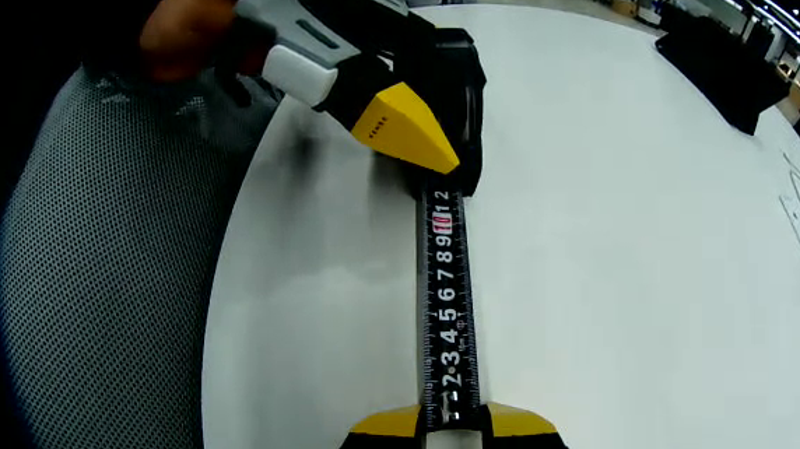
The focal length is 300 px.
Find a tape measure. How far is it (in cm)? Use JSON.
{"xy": [451, 383], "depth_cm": 11.8}
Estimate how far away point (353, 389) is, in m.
0.132
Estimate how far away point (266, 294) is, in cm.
15.4
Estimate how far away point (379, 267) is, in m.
0.159
